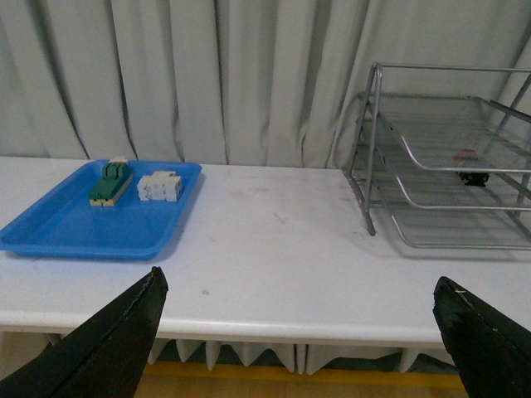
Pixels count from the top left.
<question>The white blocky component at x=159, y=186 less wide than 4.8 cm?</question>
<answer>no</answer>
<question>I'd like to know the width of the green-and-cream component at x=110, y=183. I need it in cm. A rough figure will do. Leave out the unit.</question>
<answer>6</answer>
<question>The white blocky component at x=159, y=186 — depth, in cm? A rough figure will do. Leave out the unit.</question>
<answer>65</answer>
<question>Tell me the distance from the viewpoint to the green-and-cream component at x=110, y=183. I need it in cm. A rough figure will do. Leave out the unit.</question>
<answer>66</answer>
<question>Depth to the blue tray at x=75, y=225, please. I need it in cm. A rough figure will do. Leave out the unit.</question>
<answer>58</answer>
